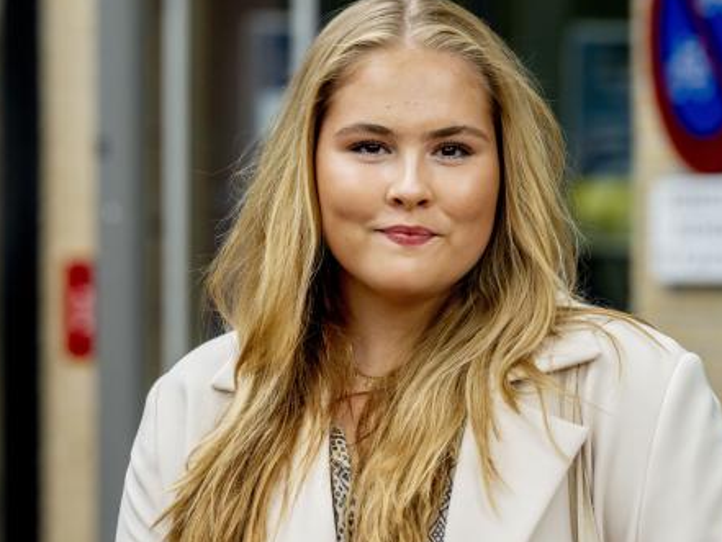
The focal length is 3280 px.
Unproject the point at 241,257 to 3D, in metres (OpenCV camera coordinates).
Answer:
(-0.16, -0.02, 4.28)

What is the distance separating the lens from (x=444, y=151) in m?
3.96

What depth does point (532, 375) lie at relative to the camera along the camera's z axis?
13.0 ft

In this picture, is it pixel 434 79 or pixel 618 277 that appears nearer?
pixel 434 79

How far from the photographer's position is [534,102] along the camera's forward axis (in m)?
4.08

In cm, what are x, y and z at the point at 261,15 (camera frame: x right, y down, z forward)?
(-34, -88, 1134)

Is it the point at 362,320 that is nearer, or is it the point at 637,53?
the point at 362,320

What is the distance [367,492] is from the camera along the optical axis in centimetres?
397

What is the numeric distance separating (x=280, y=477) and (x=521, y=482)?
32 centimetres

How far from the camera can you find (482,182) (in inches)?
156

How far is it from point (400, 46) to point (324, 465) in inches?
20.5

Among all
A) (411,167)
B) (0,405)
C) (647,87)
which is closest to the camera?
(411,167)

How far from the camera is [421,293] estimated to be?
13.3 feet

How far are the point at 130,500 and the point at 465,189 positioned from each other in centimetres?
68

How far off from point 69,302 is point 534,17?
7.13 ft

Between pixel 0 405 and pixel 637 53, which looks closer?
pixel 637 53

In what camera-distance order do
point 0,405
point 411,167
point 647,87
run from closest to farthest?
point 411,167 < point 647,87 < point 0,405

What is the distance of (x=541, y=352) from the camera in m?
3.98

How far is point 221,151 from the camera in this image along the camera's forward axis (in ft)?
37.2

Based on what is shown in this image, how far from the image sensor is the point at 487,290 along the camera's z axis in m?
4.09

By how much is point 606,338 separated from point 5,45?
9130 mm

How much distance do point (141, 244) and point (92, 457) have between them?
161 inches

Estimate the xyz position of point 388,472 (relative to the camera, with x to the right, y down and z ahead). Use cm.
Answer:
(3, 24, 393)
